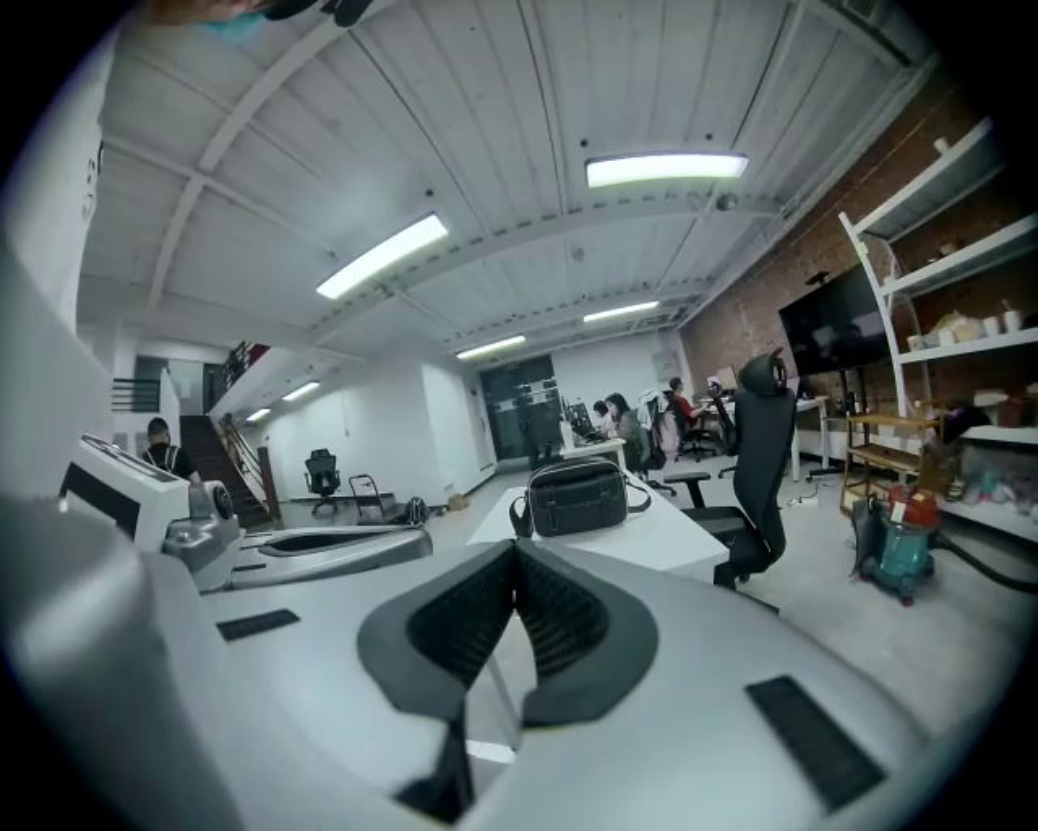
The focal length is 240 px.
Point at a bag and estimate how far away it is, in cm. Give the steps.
Location: (579, 495)
Opposite edges: (573, 460), (584, 531)
Apparent span = √((584 − 573)² + (531 − 460)²) = 72 px
Actual span ≈ 18.3 cm
Depth = focal length × actual span ÷ apparent span = 240 × 18.3 ÷ 72 = 61.0 cm
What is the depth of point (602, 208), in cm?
174.1
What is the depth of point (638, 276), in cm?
308.3
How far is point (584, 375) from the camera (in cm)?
491.7
